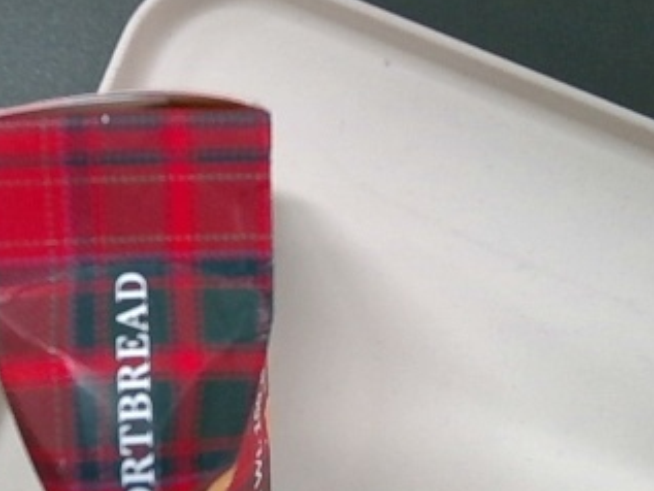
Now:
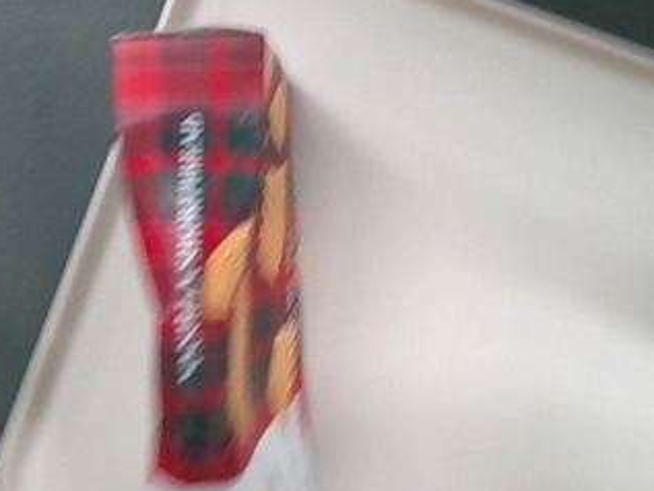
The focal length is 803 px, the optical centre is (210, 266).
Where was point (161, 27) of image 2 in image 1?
[101, 92]
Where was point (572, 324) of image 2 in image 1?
out of view
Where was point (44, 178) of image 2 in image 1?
out of view
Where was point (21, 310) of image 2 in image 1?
out of view
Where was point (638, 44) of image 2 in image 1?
out of view
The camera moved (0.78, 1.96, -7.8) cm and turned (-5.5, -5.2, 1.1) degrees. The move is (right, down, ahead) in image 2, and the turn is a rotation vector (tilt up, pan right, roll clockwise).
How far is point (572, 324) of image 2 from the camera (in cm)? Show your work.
Same point in image 1: out of view, so can't triangulate
Depth ≈ 30.0 cm
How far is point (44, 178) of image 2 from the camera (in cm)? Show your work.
Same point in image 1: out of view, so can't triangulate
Depth ≈ 32.6 cm
